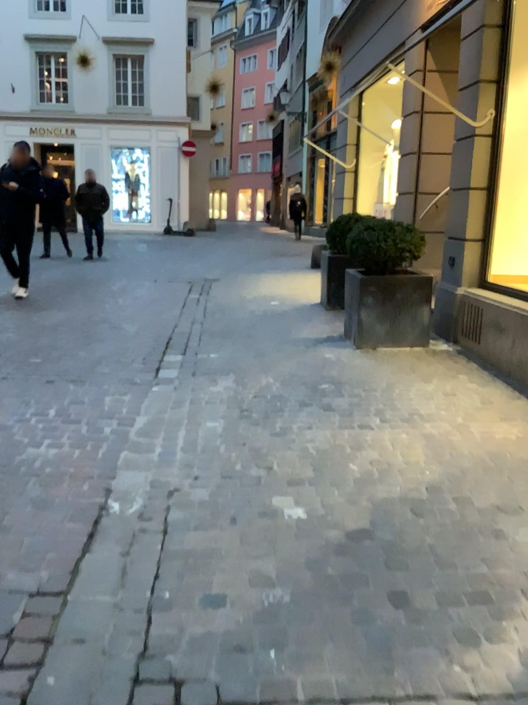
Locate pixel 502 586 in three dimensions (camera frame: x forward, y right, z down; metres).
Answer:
(2.23, 0.77, 0.75)

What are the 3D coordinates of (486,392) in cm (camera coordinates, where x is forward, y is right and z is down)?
(436, 140, 25)

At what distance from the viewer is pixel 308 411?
3.96 m

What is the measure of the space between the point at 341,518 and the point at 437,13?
10.1 feet

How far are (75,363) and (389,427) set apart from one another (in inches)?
90.2

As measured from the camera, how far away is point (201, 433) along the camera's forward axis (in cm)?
361

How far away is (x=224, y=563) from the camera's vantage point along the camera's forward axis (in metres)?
2.36

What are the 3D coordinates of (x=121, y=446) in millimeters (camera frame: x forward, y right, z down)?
(3394, -704, 465)

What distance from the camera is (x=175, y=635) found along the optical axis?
1977mm

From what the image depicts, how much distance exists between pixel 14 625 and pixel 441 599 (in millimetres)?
1282

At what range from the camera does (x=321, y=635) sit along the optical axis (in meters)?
1.98

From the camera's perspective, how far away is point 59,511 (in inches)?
106

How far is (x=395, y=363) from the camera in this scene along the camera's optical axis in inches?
195

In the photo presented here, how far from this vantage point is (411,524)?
2635mm

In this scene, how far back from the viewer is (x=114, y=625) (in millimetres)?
2024

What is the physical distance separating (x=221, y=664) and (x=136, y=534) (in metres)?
0.80

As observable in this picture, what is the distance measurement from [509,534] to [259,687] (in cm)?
123
